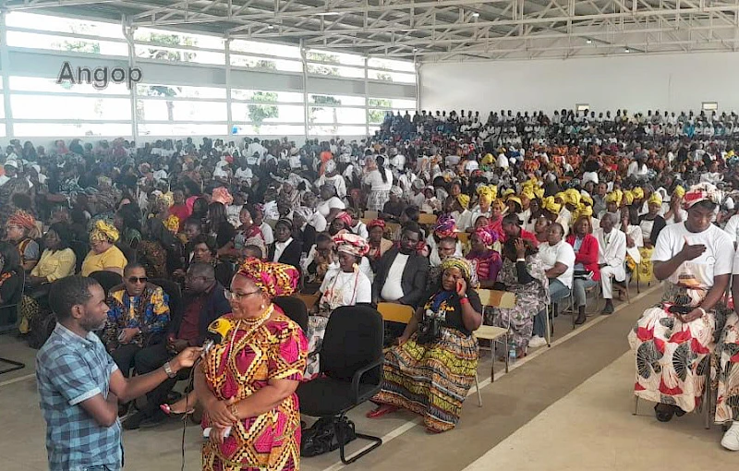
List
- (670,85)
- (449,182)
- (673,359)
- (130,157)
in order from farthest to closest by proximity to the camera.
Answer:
(670,85)
(130,157)
(449,182)
(673,359)

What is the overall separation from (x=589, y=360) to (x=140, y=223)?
4.81 m

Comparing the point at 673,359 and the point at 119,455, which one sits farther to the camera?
the point at 673,359

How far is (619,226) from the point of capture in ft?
27.8

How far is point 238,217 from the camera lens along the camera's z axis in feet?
29.7

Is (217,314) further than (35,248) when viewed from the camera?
No

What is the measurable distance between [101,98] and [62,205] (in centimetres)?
987

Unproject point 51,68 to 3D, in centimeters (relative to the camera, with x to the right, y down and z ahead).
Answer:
(-708, -371, 1702)

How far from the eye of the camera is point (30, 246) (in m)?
7.27

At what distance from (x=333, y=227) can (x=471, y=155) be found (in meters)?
9.71

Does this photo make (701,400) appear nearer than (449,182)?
Yes

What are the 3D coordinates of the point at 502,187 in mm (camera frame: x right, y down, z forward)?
(2128, -779, 12281)

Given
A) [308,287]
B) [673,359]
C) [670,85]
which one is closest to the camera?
[673,359]

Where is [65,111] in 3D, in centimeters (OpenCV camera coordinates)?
(-699, -285, 1756)

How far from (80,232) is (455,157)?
1025 cm

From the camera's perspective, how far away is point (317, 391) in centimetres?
435

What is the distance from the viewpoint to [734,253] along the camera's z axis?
419cm

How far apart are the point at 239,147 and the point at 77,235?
527 inches

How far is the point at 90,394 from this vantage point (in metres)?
2.67

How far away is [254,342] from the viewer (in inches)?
107

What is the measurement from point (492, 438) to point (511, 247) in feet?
7.66

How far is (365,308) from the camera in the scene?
453 centimetres

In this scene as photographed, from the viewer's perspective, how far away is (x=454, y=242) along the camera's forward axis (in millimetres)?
5656
